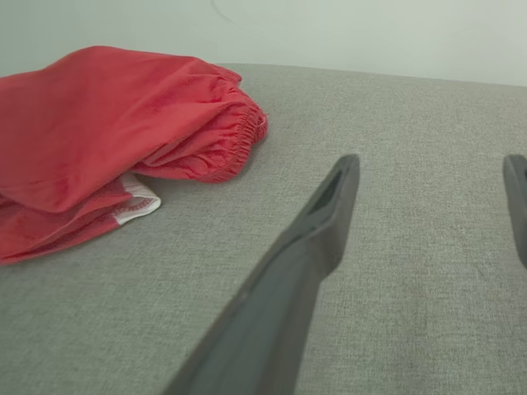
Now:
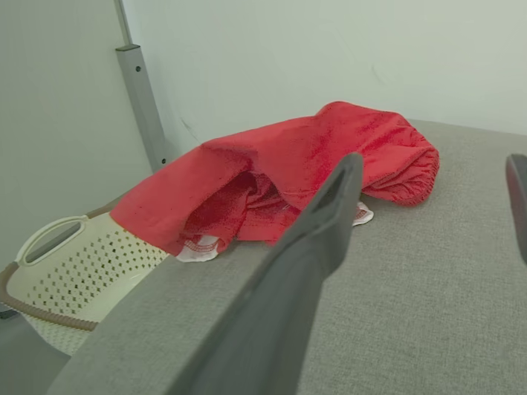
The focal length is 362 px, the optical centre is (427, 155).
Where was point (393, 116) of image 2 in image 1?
[187, 62]
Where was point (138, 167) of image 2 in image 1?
out of view
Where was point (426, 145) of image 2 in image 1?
[233, 98]
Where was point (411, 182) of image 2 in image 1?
[207, 152]
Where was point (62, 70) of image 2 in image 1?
out of view
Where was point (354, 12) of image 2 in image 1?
out of view
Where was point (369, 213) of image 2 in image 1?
[155, 200]
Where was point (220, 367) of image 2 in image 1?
on the gripper
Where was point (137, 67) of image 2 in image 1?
out of view
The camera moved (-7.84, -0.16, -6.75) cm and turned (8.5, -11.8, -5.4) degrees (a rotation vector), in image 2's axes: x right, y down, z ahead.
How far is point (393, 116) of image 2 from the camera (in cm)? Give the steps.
In image 1: (187, 62)
Lens distortion: small
Corrected for the turn = (187, 62) rotated by (-8.5, 11.8, 5.4) degrees = (293, 108)
Disparity in x = 293 - 393 = -100 px
Pixels from centre = 293 - 427 = -134 px
Depth = (focal length * move right - pixels from centre * move ahead) / disparity = (362 * (-7.84) - (-134) * (-6.75)) / (-100) = (-2838.08 - 904.5) / (-100) = -3742.58 / (-100) = 37.4 cm
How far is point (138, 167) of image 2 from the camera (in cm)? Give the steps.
In image 1: out of view, so can't triangulate
Estimated depth: about 79.2 cm
